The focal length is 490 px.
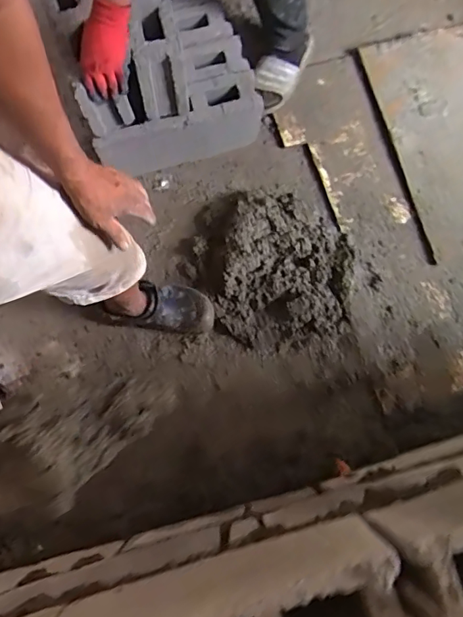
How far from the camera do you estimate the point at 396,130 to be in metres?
1.290

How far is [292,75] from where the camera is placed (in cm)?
131.6

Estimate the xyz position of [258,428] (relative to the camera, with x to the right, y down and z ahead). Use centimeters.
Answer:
(6.0, 27.3, 111.8)

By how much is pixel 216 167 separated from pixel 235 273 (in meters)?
0.311

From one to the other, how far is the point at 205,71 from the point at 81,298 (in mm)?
656

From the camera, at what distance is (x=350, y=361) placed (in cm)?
117.7

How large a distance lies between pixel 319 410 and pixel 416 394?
0.749 feet

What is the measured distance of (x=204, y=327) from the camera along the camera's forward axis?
1.179m

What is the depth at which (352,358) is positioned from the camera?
1.179 m

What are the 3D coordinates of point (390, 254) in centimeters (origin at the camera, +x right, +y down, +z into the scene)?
(40.2, -13.7, 124.6)

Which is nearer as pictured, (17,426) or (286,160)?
(17,426)

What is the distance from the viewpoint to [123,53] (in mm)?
865

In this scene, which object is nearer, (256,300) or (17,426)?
(17,426)

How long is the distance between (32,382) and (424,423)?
3.083ft

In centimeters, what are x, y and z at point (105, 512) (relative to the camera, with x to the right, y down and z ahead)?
(-28.1, 45.4, 109.7)

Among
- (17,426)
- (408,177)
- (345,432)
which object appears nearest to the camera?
(17,426)

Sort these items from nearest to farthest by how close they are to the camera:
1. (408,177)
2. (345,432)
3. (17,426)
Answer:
(17,426), (345,432), (408,177)

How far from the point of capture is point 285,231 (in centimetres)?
118.6

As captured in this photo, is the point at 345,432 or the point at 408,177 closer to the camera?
the point at 345,432

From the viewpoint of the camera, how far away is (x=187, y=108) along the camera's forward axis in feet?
3.591

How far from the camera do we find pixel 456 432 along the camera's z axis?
3.753ft

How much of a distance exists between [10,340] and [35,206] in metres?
0.680

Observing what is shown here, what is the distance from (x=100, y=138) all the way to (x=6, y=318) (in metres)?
0.487
